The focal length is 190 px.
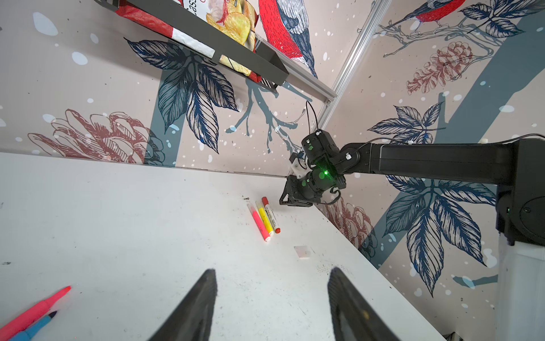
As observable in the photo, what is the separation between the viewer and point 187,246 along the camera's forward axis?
38.6 centimetres

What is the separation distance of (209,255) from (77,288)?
0.190 metres

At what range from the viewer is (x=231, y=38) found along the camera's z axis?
1.281ft

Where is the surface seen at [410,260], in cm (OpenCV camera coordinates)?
(45.0, 28.3, 61.8)

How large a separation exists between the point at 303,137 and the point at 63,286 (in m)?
0.841

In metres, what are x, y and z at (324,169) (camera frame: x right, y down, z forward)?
(0.121, 0.006, 0.439)

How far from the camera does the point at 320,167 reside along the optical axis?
451 millimetres

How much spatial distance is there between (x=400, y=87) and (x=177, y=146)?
78.2 cm

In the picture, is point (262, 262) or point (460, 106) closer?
point (262, 262)

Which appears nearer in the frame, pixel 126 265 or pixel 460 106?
pixel 126 265

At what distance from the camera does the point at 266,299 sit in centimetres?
36.7

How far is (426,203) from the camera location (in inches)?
23.52

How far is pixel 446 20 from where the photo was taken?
0.591 meters

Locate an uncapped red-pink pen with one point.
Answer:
(35, 313)

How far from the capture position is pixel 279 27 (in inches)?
24.00

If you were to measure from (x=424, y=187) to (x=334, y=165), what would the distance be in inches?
15.67

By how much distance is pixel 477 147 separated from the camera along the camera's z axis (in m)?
0.283

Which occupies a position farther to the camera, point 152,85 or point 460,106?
point 460,106
